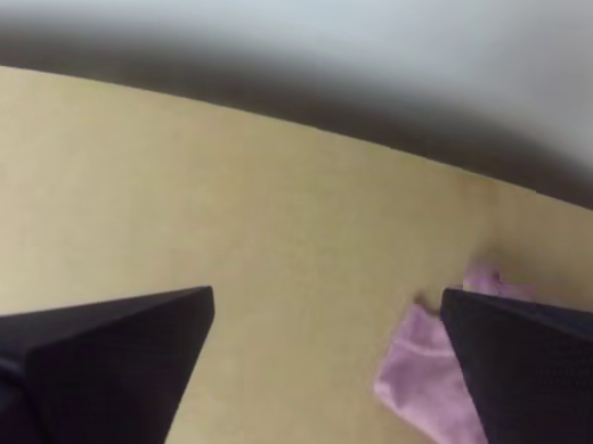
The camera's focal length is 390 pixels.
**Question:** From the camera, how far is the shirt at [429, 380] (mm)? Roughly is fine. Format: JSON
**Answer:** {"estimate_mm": 201}

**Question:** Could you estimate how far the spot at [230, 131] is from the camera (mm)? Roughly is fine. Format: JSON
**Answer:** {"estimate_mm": 212}

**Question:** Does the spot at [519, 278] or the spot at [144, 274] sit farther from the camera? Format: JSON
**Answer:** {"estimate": "spot at [519, 278]"}

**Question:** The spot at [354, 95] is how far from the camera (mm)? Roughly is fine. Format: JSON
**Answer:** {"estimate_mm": 355}

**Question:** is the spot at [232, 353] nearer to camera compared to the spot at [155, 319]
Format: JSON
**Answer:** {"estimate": false}

